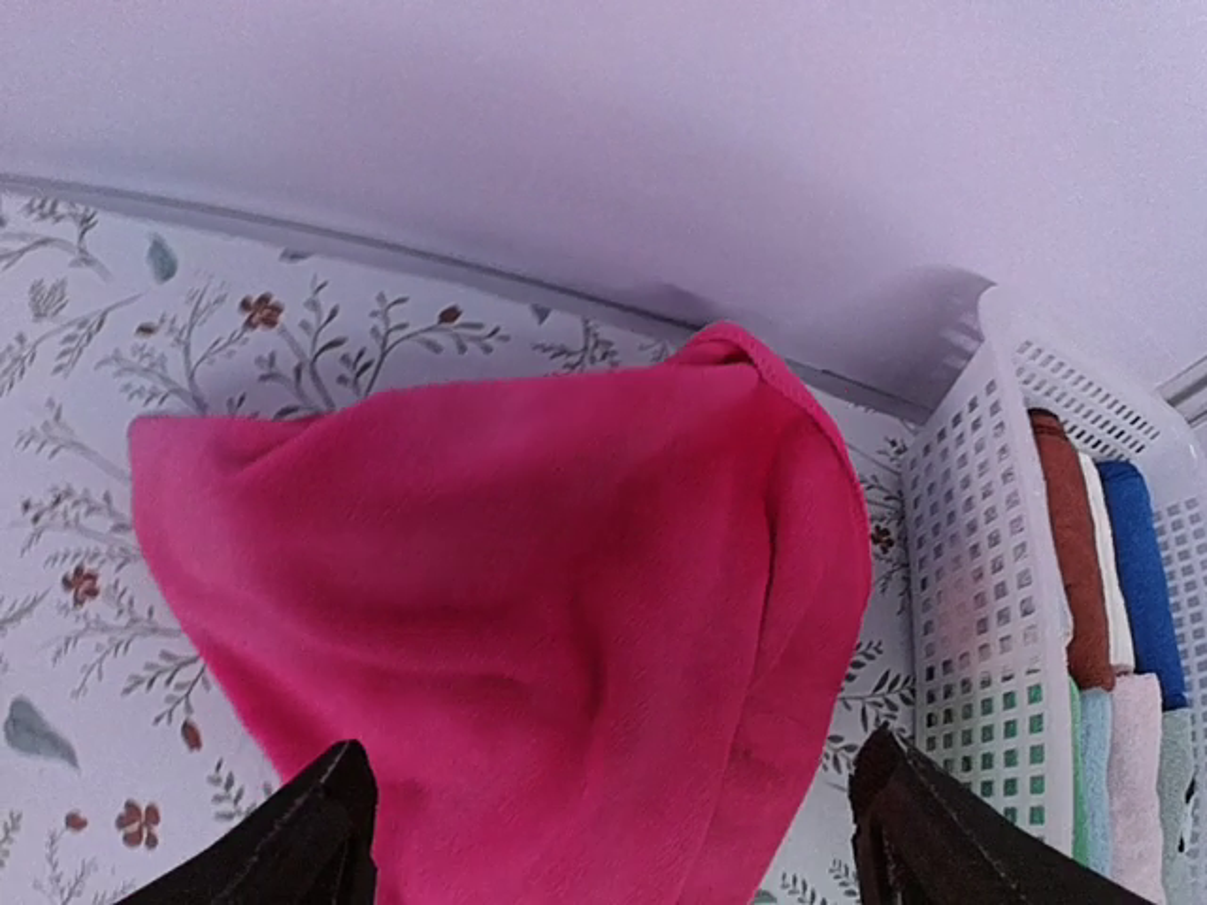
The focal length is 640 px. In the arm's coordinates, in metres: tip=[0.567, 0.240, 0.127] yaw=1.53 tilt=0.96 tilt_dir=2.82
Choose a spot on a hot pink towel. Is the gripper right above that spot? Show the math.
Hot pink towel: at (530, 587)
Where the gripper would land: (502, 764)
Offset right in the picture ≈ 0.008 m
Offset up in the picture ≈ 0.055 m
Picture right, in the arm's axes = (cos(yaw), sin(yaw)) = (cos(1.53), sin(1.53)) = (0.041, 0.999)
Picture up, in the arm's axes = (-sin(yaw), cos(yaw)) = (-0.999, 0.041)
Move = offset right · picture right + offset up · picture up = 0.008 · (0.041, 0.999) + 0.055 · (-0.999, 0.041) = (-0.055, 0.010) m
Goal = tip + move = (0.567, 0.240) + (-0.055, 0.010) = (0.512, 0.250) m
Length of the move = √((-0.055)² + 0.010²) = 0.056 m
Lined up (within 0.02 m)? 0.056 ≥ 0.02, so no
